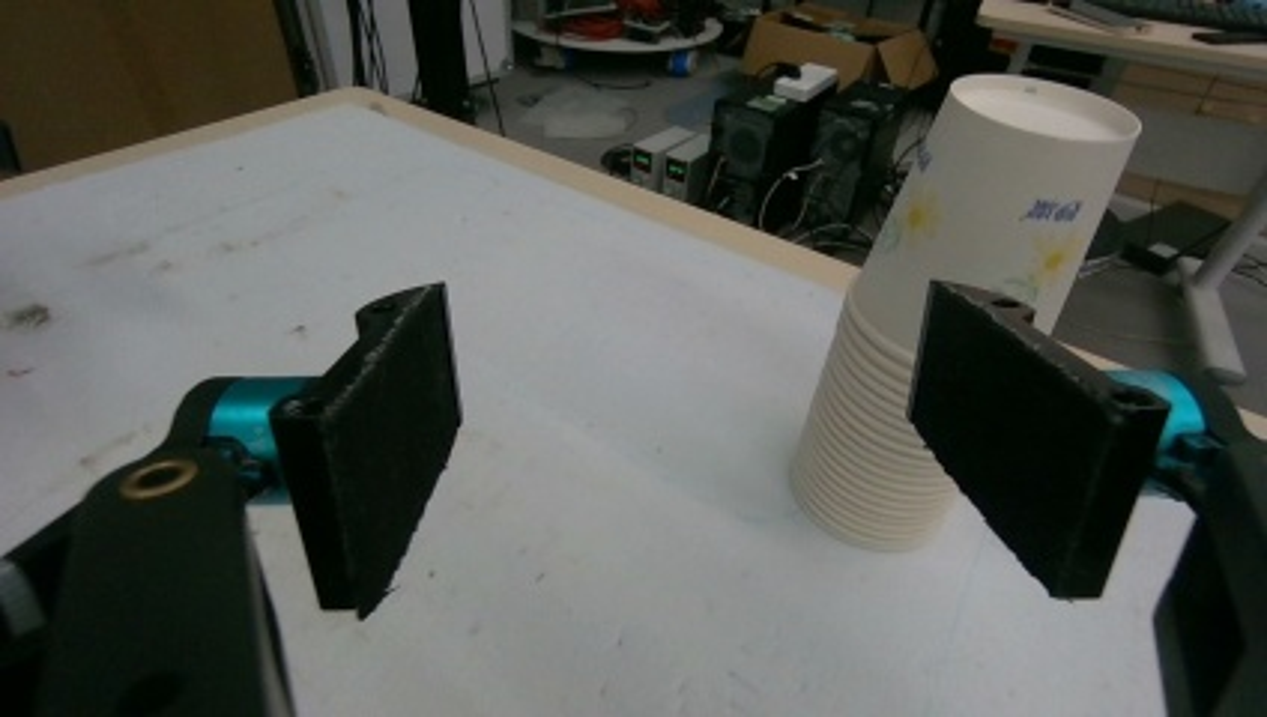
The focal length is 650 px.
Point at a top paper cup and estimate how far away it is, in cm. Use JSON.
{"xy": [1023, 153], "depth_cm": 17.8}
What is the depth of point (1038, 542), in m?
0.08
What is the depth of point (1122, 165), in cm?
18.1
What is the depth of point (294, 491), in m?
0.07
